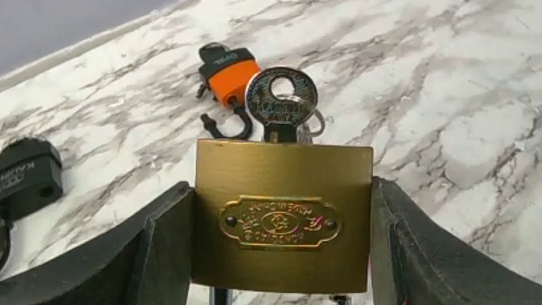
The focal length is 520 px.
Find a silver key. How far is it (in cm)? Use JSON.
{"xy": [282, 113], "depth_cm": 15.5}
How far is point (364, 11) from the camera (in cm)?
49.1
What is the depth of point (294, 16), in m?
0.514
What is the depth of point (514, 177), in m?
0.310
